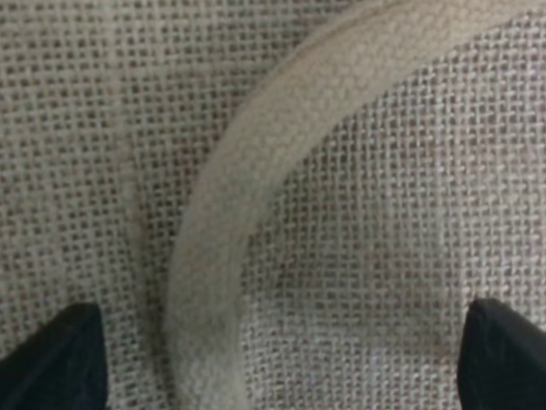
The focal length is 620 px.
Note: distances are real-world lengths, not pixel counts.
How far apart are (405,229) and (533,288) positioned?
33 mm

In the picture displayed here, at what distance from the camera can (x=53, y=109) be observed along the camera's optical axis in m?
0.12

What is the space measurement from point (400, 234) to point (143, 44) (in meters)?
0.07

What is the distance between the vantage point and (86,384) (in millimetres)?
112

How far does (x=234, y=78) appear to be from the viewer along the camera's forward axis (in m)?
0.12

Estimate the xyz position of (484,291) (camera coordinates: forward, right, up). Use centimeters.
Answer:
(13.9, 4.7, -1.9)

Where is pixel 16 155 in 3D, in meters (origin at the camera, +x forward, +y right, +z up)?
(0.123, -0.051, 0.010)

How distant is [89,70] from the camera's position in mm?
120

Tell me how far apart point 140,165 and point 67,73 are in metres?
0.02

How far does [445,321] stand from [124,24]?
9.3 cm

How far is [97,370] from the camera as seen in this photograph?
0.387ft

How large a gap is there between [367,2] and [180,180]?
5.1 cm

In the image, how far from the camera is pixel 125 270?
131 mm

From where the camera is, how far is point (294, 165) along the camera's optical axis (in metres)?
0.13

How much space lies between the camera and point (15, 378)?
0.09m

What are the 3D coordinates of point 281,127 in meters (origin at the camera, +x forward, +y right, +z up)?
(0.124, 0.002, 0.016)

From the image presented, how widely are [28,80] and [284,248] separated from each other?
0.06 meters

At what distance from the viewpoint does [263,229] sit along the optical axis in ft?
0.43
